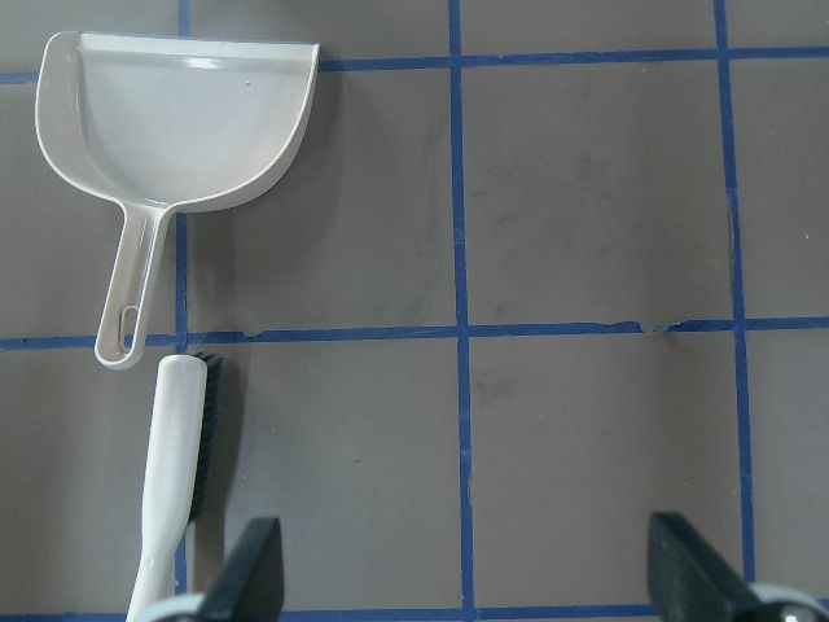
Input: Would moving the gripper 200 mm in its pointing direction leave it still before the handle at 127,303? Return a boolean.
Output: true
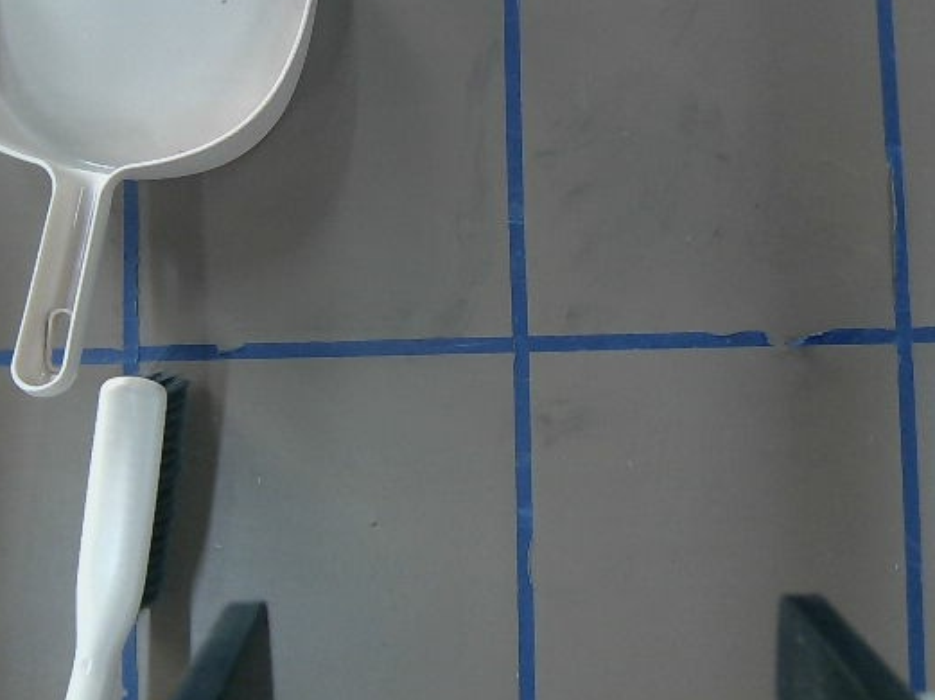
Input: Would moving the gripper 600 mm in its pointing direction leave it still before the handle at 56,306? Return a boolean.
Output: false
